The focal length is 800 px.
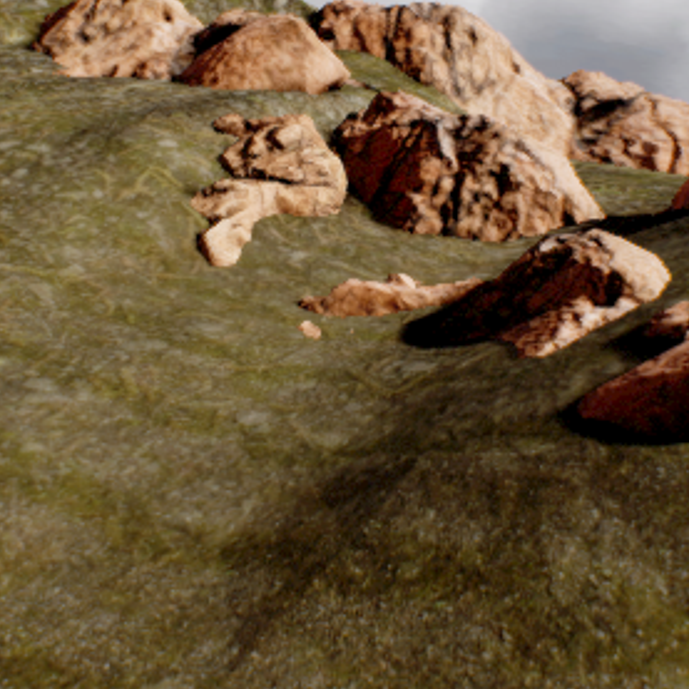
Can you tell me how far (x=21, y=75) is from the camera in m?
43.0

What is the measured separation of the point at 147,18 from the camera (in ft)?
164

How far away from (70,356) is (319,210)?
49.5 ft

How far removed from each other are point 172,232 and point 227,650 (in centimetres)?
1871

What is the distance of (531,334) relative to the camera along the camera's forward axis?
17882 mm

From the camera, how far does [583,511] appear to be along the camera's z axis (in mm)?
11095

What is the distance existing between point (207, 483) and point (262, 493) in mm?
1065

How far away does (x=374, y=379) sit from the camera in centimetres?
1823

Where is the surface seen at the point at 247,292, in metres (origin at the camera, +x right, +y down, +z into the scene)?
(-2.94, -1.73, 24.39)

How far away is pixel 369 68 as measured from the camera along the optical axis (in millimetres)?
58621

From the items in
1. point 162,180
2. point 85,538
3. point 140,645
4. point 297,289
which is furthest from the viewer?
point 162,180

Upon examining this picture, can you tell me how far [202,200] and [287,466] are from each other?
54.7ft

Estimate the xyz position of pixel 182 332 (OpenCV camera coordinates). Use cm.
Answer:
(-421, -47, 2111)

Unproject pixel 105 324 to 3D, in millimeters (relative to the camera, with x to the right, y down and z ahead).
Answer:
(-6256, -662, 21190)

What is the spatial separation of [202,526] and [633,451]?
6.50m

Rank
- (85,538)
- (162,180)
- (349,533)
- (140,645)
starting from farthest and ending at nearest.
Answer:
1. (162,180)
2. (85,538)
3. (349,533)
4. (140,645)

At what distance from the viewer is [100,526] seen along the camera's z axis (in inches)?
519

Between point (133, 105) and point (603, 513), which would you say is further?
point (133, 105)

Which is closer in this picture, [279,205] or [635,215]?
[279,205]

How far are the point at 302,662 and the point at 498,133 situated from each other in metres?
28.4

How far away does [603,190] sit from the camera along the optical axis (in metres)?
42.6

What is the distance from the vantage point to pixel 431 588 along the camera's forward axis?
34.3ft

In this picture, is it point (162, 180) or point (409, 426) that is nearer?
point (409, 426)
